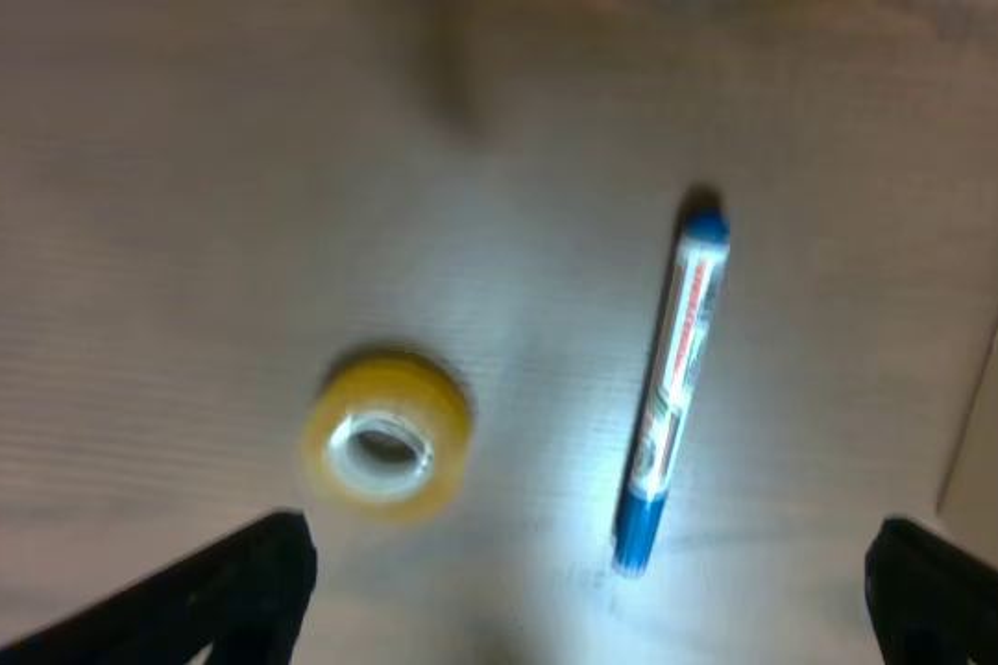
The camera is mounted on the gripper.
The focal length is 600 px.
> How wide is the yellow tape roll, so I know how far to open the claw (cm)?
5.4
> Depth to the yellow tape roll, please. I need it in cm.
21.2
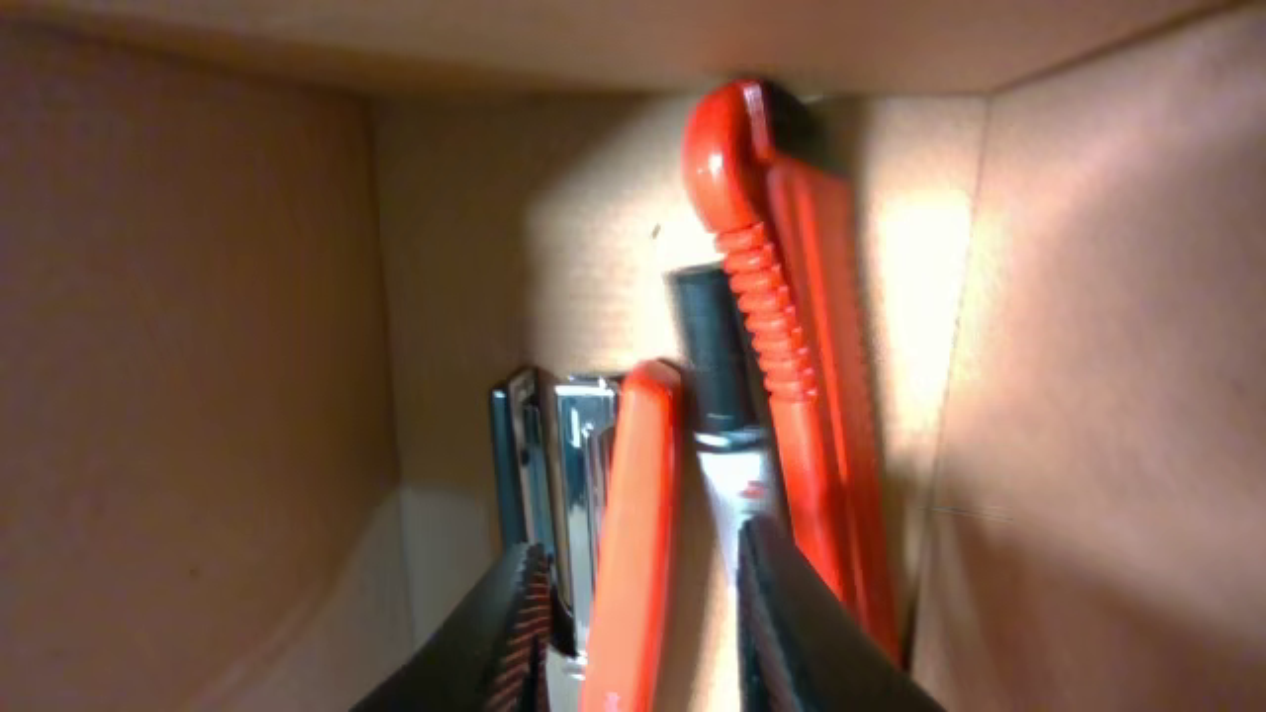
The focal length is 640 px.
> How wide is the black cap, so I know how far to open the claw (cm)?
1.2
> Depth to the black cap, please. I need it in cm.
12.3
